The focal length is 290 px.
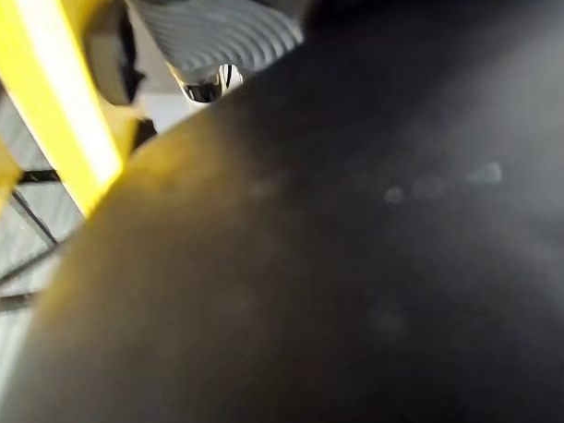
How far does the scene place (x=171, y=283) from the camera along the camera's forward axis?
0.233 feet

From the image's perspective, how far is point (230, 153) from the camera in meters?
0.09

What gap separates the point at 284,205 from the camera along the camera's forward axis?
0.07 metres

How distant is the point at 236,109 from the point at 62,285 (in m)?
0.07

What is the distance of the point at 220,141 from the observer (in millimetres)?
93

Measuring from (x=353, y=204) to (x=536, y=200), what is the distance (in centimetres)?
3.4

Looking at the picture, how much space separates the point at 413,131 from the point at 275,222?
40 millimetres

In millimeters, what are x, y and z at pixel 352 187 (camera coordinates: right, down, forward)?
(17, -6, 71)

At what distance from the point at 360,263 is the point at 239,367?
32mm

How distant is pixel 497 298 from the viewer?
0.04 m

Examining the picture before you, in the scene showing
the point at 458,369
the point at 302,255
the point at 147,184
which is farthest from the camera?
the point at 147,184

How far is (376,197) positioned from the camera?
68mm

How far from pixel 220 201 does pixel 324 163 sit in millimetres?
30

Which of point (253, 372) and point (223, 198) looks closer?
point (253, 372)

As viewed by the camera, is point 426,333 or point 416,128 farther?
point 416,128

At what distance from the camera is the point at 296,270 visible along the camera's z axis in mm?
65

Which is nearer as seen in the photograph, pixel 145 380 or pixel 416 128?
pixel 145 380

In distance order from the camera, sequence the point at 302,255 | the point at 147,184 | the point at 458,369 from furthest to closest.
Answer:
the point at 147,184, the point at 302,255, the point at 458,369

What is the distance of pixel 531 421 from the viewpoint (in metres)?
0.04

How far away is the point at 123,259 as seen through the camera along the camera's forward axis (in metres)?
0.08

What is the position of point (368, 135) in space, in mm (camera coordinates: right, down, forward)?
(23, -20, 76)

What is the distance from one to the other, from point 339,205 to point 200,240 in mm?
37

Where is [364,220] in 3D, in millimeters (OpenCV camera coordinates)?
(19, 2, 66)
